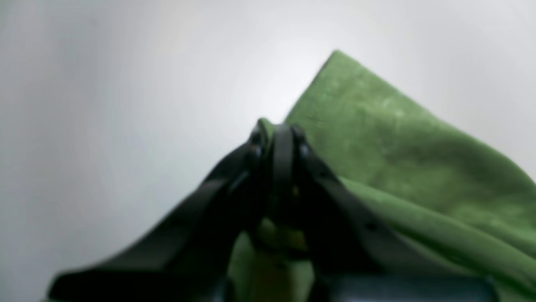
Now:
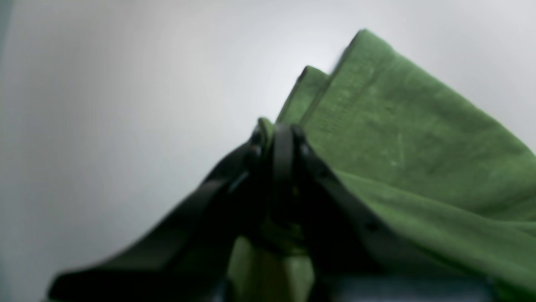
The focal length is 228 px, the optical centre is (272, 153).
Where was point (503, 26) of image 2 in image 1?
[459, 68]
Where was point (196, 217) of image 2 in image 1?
on the gripper
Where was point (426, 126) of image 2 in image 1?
[371, 201]
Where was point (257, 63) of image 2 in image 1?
[166, 143]
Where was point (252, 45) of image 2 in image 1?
[161, 121]
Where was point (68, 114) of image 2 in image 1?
out of view
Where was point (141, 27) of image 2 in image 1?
[19, 109]
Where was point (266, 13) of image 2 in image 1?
[180, 78]
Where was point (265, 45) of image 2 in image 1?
[177, 118]
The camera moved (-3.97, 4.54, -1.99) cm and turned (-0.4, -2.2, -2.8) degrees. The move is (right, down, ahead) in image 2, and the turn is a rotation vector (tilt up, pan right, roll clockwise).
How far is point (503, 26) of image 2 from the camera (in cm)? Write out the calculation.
Match in image 1: (459, 68)
Lens distortion: too large to triangulate
Estimated depth: about 17.4 cm
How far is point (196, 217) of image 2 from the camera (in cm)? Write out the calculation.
Match in image 1: it moves with the camera, so can't triangulate
Estimated depth: about 6.3 cm
